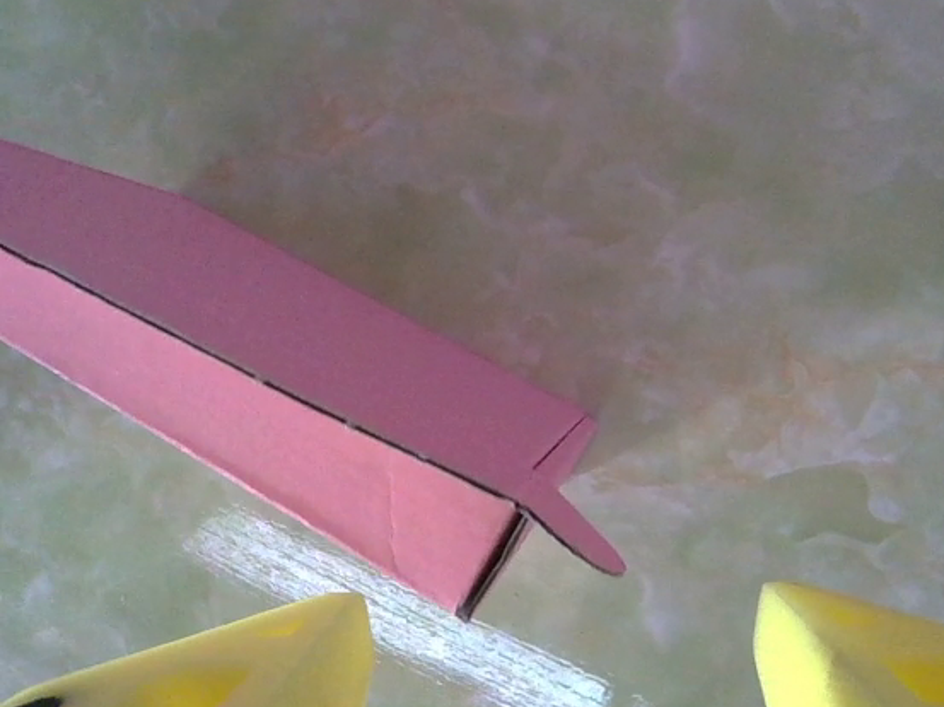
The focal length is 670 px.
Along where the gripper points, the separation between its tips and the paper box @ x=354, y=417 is 1.6 inches.
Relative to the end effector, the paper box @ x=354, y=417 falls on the left.
